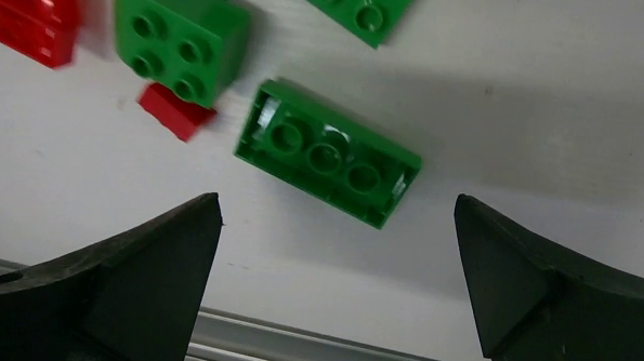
[request] Would the red arch remain out ahead of the end effector after it moves 20 mm forward? Return JSON.
[reply] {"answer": true}
[request] Lateral offset direction of the red arch relative to the TCP: left or right? Return JSON.
[reply] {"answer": "left"}
[request] how far ahead of the gripper tips is the green square brick seen at 183,37 along its axis
Report lengths in millimetres. Return JSON.
[reply] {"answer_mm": 29}
[request] Determine if the green square brick seen at 183,37 is positioned left of the end effector. Return JSON.
[reply] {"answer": true}
